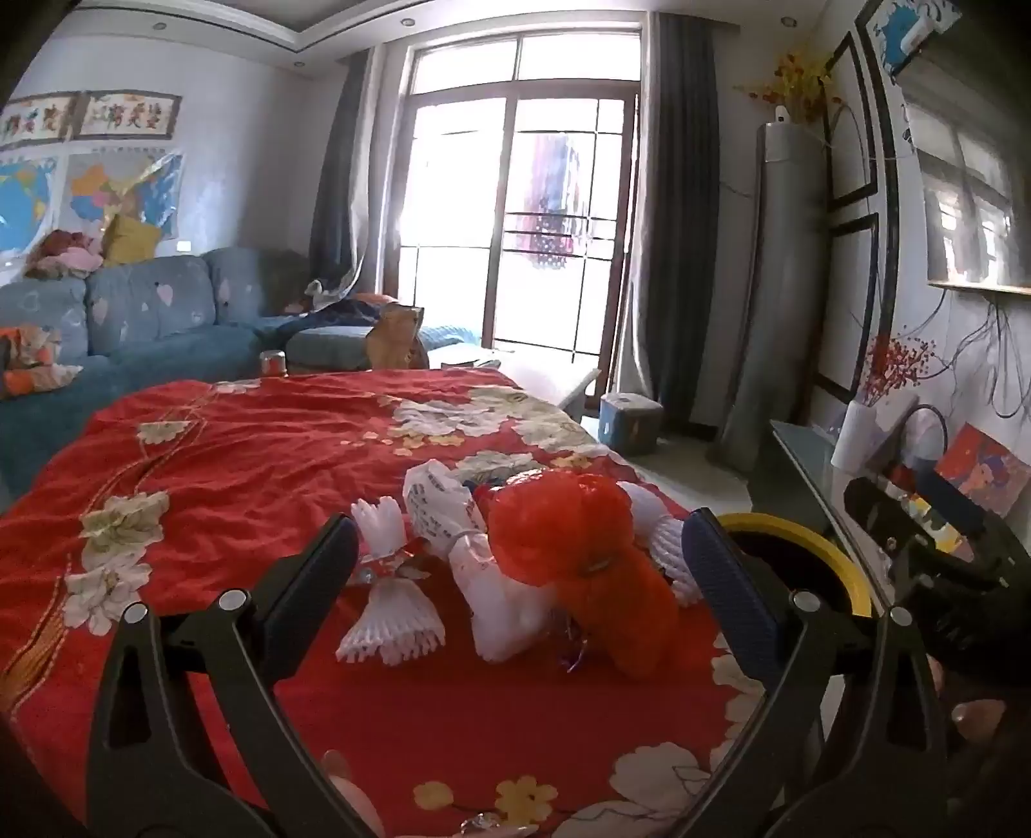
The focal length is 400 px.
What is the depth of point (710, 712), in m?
0.160
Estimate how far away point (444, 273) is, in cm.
263.4
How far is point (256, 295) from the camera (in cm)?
229.0
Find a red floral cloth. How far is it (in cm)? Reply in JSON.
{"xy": [231, 476], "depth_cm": 34.5}
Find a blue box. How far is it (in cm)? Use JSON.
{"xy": [628, 417], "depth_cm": 182.5}
